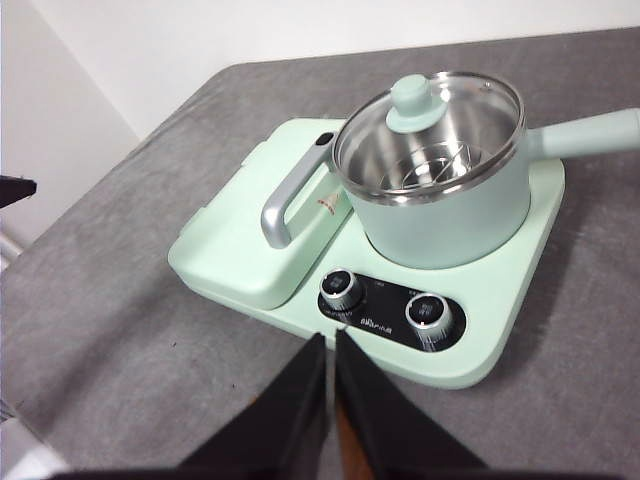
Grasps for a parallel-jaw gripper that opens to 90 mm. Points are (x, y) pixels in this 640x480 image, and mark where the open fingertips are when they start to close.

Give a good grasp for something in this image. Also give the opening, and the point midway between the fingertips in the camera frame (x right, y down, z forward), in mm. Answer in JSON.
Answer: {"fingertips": [[318, 272], [375, 313]], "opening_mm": 79, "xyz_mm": [15, 47, 400]}

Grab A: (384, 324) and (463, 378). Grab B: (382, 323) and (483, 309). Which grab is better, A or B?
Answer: B

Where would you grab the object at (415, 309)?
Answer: [[398, 332], [464, 310]]

